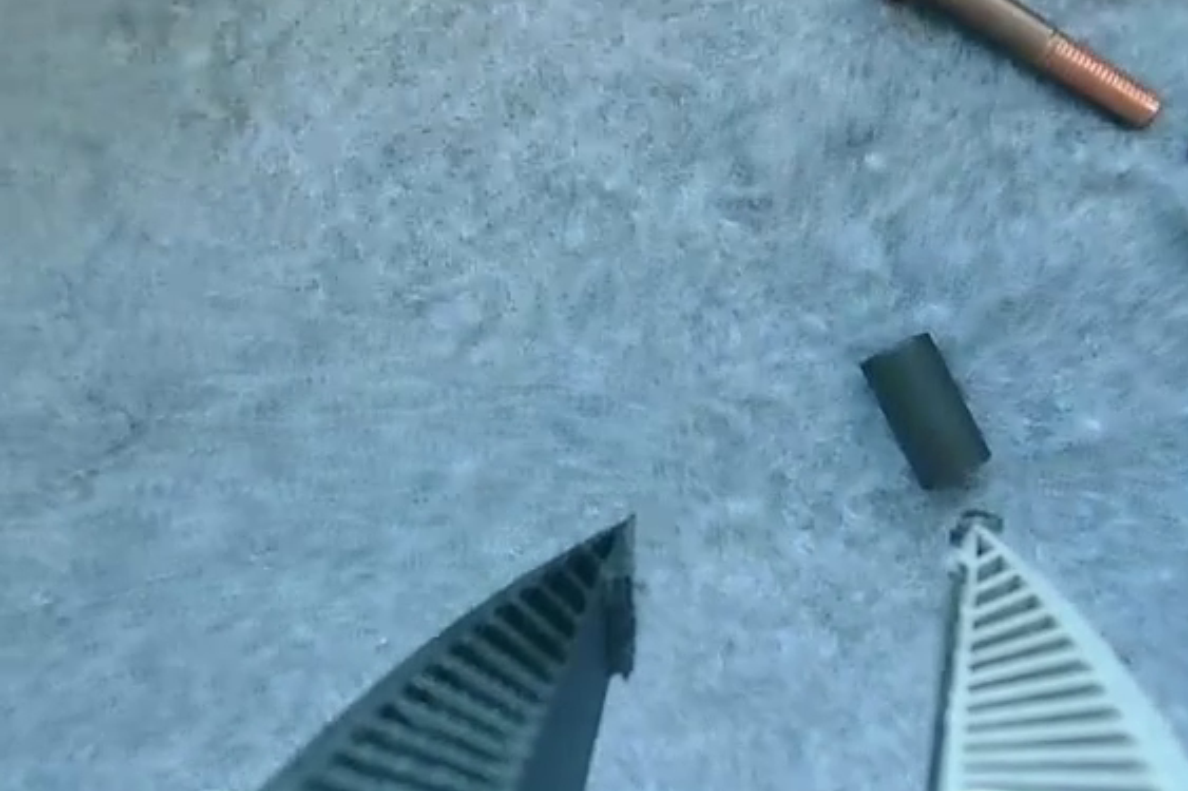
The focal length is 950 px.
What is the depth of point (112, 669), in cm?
27.7
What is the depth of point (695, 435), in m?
0.241
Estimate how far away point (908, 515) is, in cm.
23.3
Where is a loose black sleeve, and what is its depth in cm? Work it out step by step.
Pixel: (923, 412)
Endpoints: (892, 434), (964, 397)
Apparent span = √((964 − 892)² + (434 − 397)²) = 81 px
Physical span ≈ 1.8 cm
Depth = focal length × physical span ÷ apparent span = 950 × 1.8 ÷ 81 = 21.1 cm
